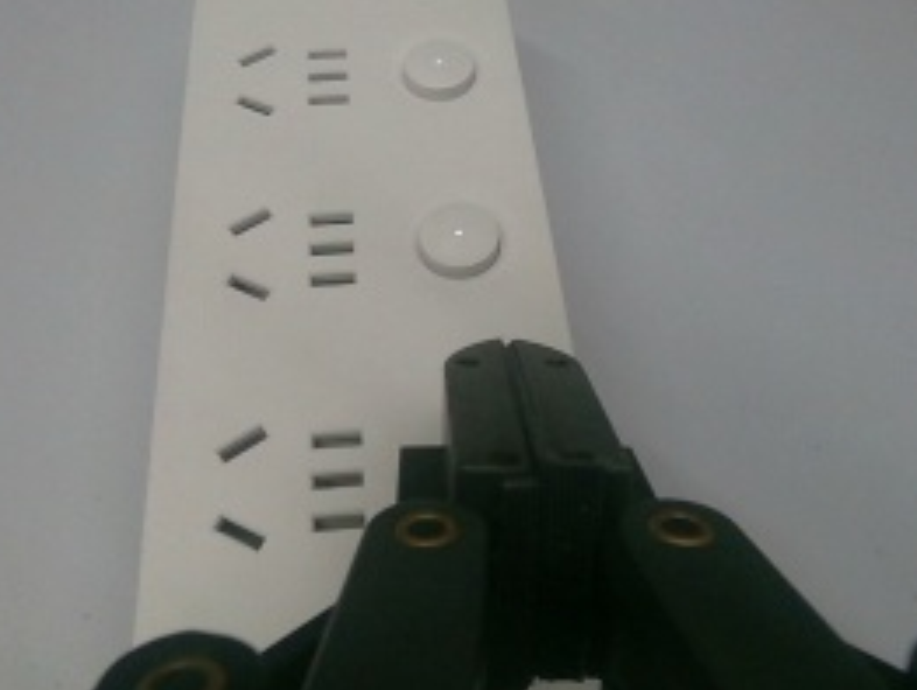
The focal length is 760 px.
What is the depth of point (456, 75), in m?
0.149
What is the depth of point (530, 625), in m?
0.072
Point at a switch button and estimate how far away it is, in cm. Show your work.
Location: (463, 243)
Edge pixels: (418, 241), (498, 241)
Size in the image = 498 − 418 = 80 px
Real size ≈ 1.4 cm
Depth = focal length × real size / size in the image = 760 × 1.4 / 80 = 13.3 cm
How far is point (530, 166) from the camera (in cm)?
14.2
